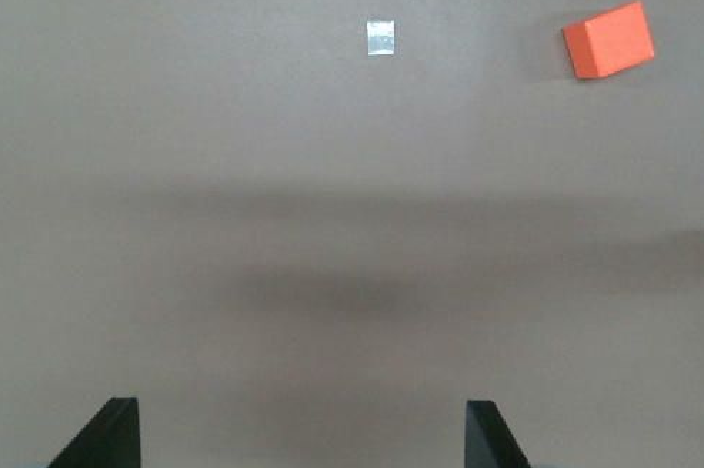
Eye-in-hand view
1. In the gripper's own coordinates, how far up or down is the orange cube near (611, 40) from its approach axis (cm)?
up 17.2
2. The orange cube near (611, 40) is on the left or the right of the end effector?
right
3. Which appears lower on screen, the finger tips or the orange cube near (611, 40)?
the finger tips
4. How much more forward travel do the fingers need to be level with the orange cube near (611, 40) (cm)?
31.4
